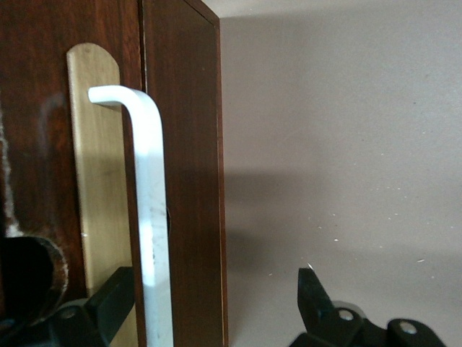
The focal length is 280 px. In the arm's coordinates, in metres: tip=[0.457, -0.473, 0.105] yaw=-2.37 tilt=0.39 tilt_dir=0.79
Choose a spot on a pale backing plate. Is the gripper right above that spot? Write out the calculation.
Pale backing plate: at (97, 181)
Where the gripper would land: (268, 230)
Offset right in the image ≈ -0.041 m
Offset up in the image ≈ 0.064 m
Image right, in the arm's axes = (cos(yaw), sin(yaw)) = (cos(-2.37), sin(-2.37)) = (-0.717, -0.697)
Image up, in the arm's axes = (-sin(yaw), cos(yaw)) = (0.697, -0.717)
Move = offset right * image right + offset up * image up = -0.041 * (-0.717, -0.697) + 0.064 * (0.697, -0.717) = (0.074, -0.017) m
Goal = tip + move = (0.457, -0.473) + (0.074, -0.017) = (0.531, -0.490) m
Length of the move = sqrt(0.074^2 + (-0.017)^2) = 0.076 m
Lined up (within 0.02 m)? 0.076 >= 0.02, so no
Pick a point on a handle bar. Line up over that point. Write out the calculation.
Handle bar: at (153, 239)
Where the gripper would land: (268, 230)
Offset right in the image ≈ -0.012 m
Offset up in the image ≈ 0.037 m (measured parallel to the ground, though from here the point appears below the landing spot)
Image right, in the arm's axes = (cos(yaw), sin(yaw)) = (cos(-2.37), sin(-2.37)) = (-0.717, -0.697)
Image up, in the arm's axes = (-sin(yaw), cos(yaw)) = (0.697, -0.717)
Move = offset right * image right + offset up * image up = -0.012 * (-0.717, -0.697) + 0.037 * (0.697, -0.717) = (0.034, -0.018) m
Goal = tip + move = (0.457, -0.473) + (0.034, -0.018) = (0.491, -0.491) m
Length of the move = sqrt(0.034^2 + (-0.018)^2) = 0.038 m
Lined up already (within 0.02 m)? 0.038 >= 0.02, so no
